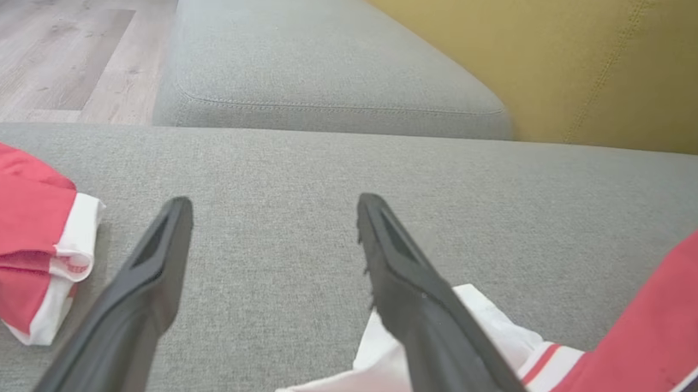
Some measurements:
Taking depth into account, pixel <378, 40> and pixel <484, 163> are 44.3 cm apart.
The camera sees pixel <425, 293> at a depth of 7.9 cm.
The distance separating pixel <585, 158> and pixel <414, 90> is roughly 25.7 cm.
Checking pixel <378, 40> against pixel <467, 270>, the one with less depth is pixel <467, 270>.
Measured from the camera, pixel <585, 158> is 49.5 cm away.
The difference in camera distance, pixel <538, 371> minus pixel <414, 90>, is -44.1 cm.
